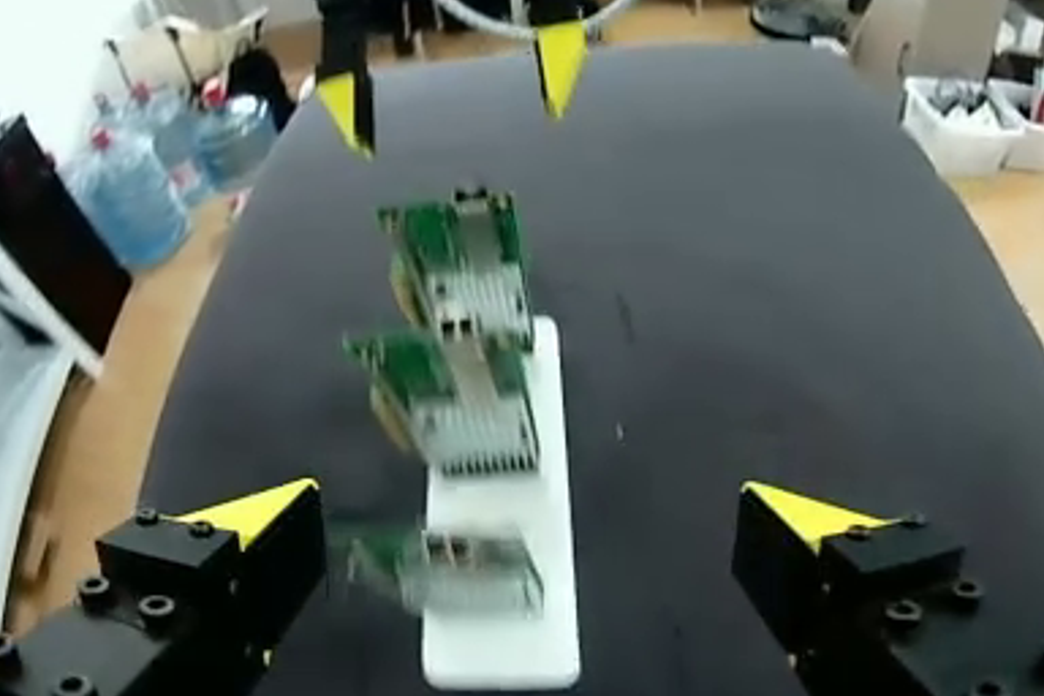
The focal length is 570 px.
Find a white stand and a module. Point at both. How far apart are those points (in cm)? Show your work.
White stand: at (485, 651), depth ≈ 24.8 cm
Module: at (455, 248), depth ≈ 27.0 cm
Offset across the image ≈ 20.5 cm
Depth offset = 27.0 - 24.8 = 2.2 cm
Total distance = sqrt(offset across the image^2 + depth offset^2) = sqrt(20.5^2 + 2.2^2) = 20.6 cm
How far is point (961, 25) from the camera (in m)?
1.39
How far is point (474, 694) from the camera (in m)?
0.24
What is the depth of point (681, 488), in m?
0.30
